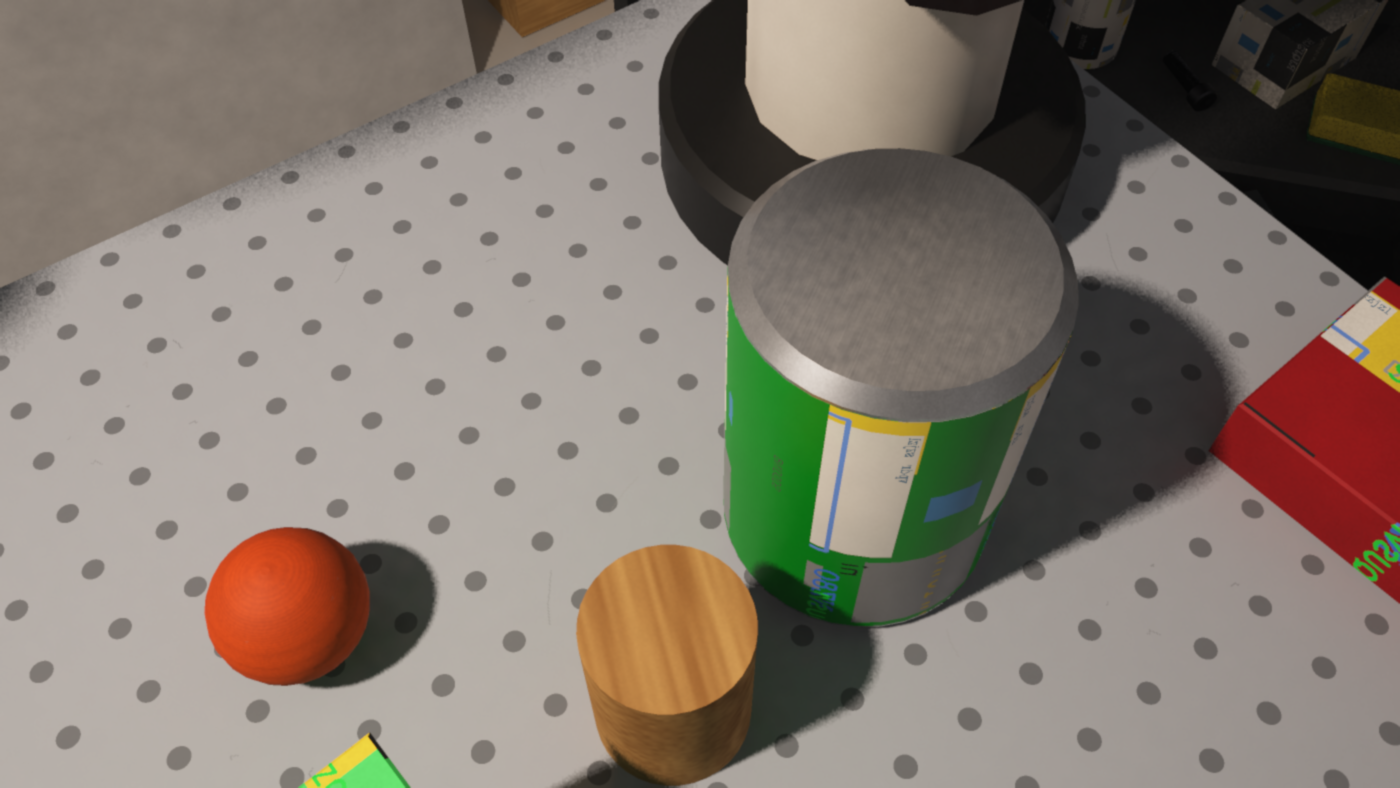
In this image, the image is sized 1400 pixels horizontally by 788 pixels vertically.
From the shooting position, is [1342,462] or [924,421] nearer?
[924,421]

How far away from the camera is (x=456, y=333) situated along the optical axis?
1.257 feet

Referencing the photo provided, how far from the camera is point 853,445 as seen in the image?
0.250 meters

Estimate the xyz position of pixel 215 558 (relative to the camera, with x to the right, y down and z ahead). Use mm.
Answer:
(-135, 46, 340)

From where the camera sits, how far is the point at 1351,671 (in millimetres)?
319

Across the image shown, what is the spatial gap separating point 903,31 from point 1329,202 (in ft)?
4.252

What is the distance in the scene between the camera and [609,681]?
0.264m

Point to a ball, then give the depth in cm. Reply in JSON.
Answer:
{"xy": [287, 606], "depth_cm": 29.1}

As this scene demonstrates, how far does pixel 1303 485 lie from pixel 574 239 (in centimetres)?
23.2

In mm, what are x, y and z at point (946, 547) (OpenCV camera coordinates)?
(59, 37, 291)

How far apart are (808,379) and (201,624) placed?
190mm

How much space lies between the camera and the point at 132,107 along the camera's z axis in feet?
4.451

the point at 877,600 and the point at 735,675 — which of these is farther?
the point at 877,600

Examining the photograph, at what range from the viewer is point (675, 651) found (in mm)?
268

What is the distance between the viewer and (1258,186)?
4.694 ft

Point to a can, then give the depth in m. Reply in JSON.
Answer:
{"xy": [884, 376], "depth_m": 0.239}

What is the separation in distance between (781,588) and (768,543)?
0.020 meters

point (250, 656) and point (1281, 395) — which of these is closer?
point (250, 656)

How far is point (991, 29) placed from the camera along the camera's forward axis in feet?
1.109
